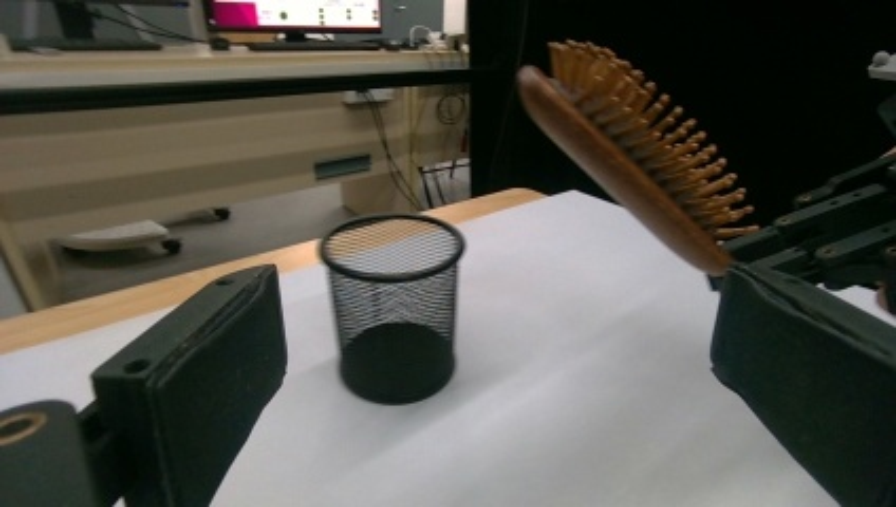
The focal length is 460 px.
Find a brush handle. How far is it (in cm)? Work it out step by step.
Position in the image: (565, 125)
Endpoints: (604, 188), (631, 161)
Size in the image = √((631 − 604)² + (188 − 161)²) = 38 px
True size ≈ 1.5 cm
Depth = focal length × true size / size in the image = 460 × 1.5 / 38 = 18.2 cm
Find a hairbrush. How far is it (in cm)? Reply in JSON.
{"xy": [599, 110], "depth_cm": 19.1}
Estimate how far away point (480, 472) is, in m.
0.248
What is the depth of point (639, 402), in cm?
29.8
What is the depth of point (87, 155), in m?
1.135
